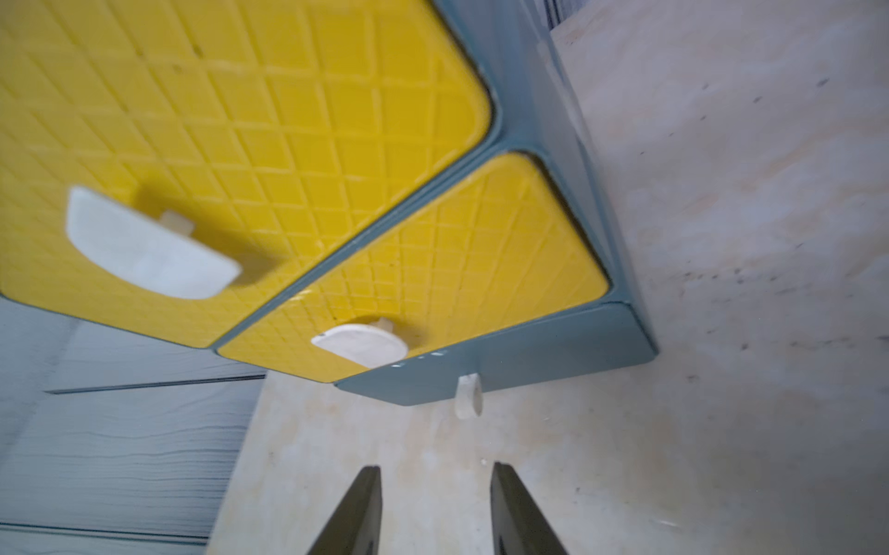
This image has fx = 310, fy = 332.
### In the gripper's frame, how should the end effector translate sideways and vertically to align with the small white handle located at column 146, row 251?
76 mm left, then 61 mm up

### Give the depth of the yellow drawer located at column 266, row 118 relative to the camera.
roughly 60 mm

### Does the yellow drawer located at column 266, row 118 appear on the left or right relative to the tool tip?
left

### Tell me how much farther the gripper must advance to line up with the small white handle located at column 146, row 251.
roughly 12 mm

